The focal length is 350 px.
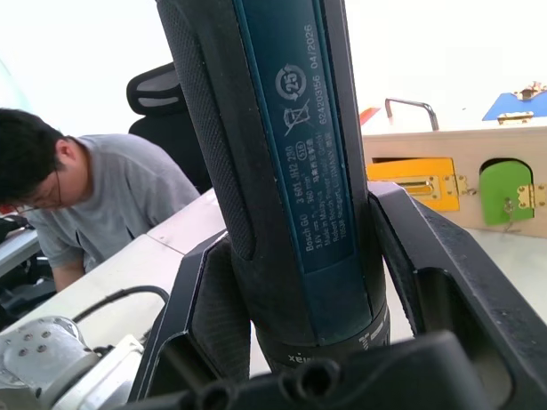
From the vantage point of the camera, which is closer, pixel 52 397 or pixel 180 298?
pixel 180 298

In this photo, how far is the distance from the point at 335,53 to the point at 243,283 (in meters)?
0.050

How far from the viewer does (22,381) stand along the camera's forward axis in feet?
0.742

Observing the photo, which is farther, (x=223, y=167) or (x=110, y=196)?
(x=110, y=196)

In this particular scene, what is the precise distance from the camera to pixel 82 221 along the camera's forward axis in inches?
36.17

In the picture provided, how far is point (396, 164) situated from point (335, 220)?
1.164 ft

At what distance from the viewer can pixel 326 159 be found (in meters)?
0.065

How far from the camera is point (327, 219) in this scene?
0.069 m

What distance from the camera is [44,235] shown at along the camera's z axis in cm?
95.6

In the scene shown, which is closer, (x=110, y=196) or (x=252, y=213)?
(x=252, y=213)

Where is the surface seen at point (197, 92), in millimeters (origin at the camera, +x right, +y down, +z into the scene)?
(-14, -20, 62)

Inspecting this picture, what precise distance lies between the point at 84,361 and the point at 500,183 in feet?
1.295

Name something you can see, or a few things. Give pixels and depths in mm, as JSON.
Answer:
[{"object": "screwdriver", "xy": [293, 167], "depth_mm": 63}, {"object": "person", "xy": [69, 196], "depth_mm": 856}]

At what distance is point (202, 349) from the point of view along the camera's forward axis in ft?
0.202

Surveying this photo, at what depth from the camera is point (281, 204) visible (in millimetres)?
65

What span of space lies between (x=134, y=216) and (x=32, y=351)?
706 mm

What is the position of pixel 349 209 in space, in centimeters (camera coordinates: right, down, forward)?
(1.6, 0.1, 7.1)

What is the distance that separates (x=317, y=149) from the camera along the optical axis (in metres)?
0.064
